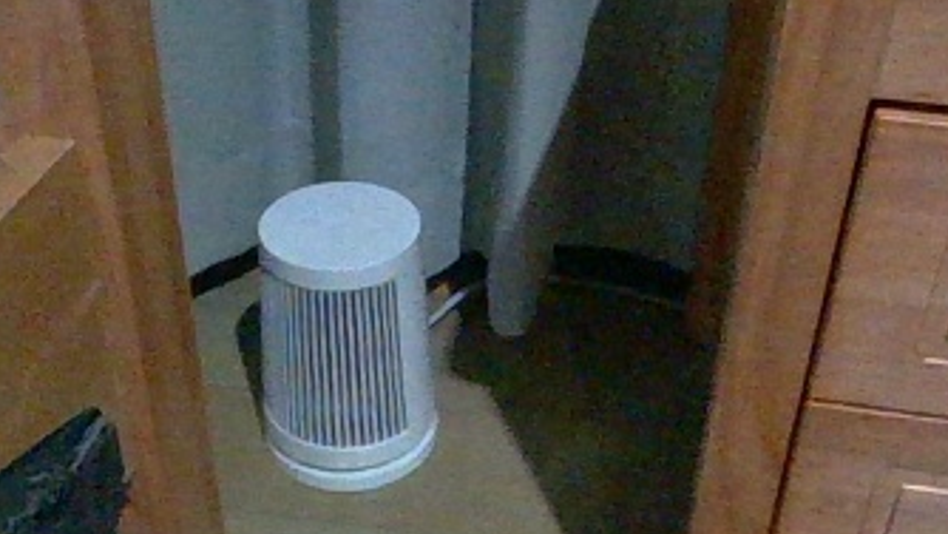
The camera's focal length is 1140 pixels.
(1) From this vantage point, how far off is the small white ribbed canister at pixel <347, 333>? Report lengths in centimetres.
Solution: 78.2 centimetres
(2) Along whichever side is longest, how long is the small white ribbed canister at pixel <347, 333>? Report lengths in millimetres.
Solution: 225 millimetres
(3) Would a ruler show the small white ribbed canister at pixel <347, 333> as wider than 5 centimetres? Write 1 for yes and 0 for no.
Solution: 1
